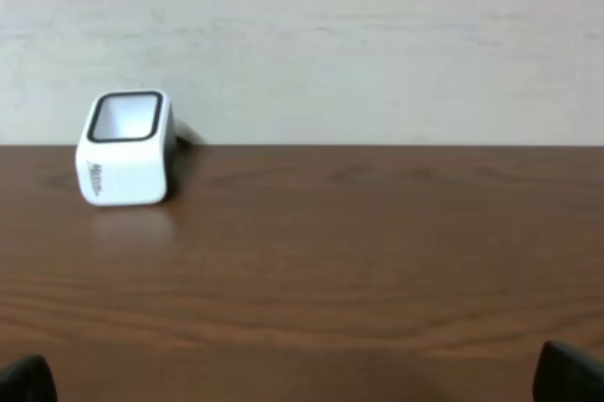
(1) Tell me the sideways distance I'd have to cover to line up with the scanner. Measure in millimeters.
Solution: Left: 158 millimetres.
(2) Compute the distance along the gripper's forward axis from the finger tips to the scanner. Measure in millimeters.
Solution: 377 millimetres.
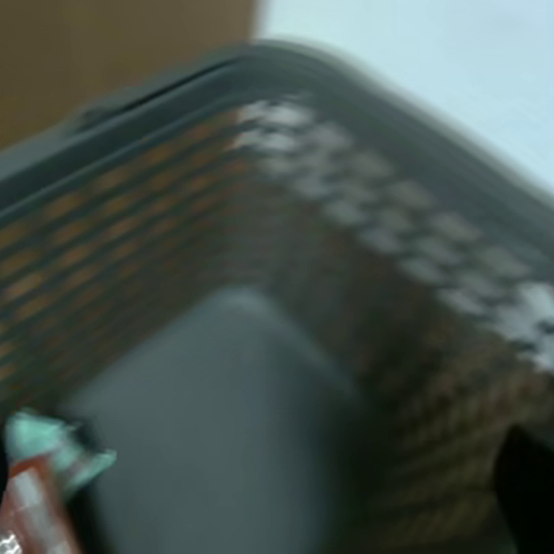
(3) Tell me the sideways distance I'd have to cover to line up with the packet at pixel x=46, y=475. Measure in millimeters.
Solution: Left: 142 millimetres.
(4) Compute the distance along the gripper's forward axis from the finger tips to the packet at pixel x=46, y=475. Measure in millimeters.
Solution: 191 millimetres.
